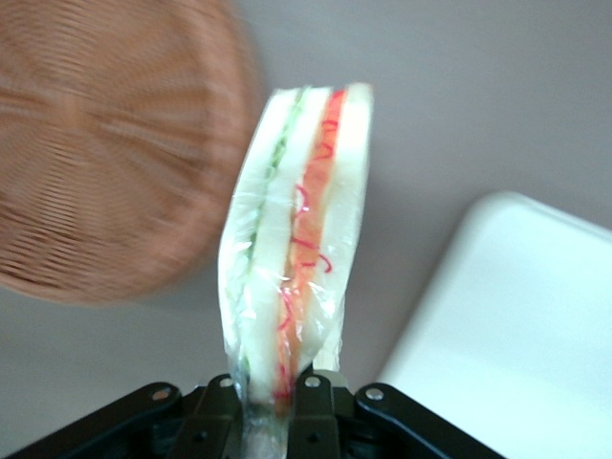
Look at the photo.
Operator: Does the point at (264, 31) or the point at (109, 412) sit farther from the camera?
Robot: Looks like the point at (264, 31).
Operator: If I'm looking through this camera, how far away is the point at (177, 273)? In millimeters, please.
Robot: The camera is 275 millimeters from the point at (177, 273).
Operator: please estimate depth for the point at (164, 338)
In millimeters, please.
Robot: About 362 millimeters.
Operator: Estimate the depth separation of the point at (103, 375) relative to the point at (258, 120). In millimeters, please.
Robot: by 110 millimeters
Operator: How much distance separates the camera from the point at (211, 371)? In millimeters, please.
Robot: That's 371 millimeters.
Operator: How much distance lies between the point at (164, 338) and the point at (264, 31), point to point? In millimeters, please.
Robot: I'd say 289 millimeters.
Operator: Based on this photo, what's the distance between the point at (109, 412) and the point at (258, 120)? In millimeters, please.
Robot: 213 millimeters or so.
